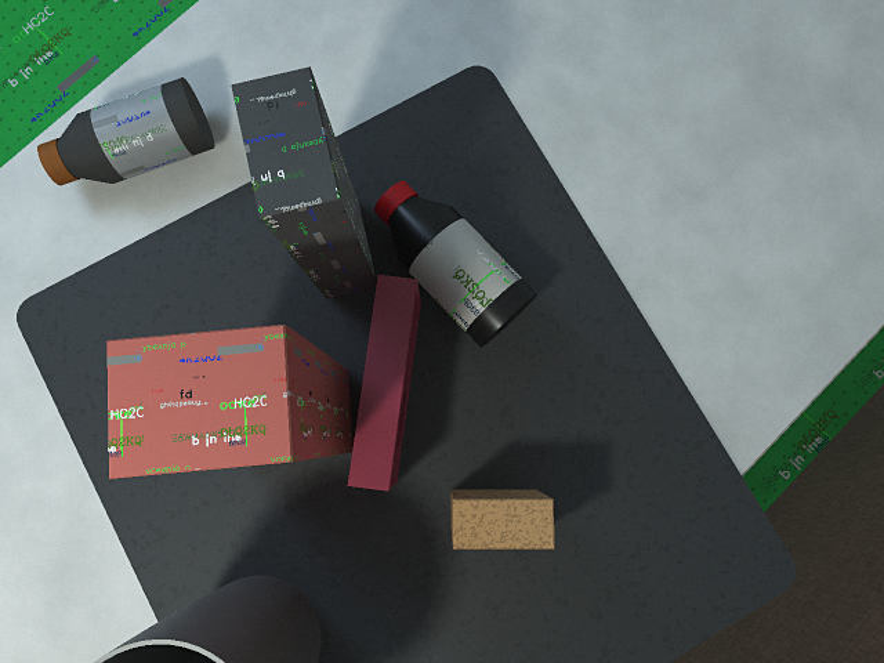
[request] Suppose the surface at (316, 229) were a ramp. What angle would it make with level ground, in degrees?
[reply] 90 degrees
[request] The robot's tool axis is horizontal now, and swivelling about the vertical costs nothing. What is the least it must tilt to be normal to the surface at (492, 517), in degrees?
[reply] 90 degrees
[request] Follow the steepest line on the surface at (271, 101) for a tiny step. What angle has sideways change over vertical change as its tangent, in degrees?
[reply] 90 degrees
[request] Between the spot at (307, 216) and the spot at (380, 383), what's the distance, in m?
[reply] 0.125 m
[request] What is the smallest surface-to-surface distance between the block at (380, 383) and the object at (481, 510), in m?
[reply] 0.037 m
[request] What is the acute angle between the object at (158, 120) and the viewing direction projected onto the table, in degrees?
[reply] 69 degrees
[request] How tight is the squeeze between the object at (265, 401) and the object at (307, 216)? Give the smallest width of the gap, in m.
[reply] 0.052 m
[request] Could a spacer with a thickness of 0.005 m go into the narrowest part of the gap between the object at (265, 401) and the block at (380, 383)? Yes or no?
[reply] yes
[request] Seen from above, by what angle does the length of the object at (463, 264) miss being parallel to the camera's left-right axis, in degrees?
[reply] 47 degrees
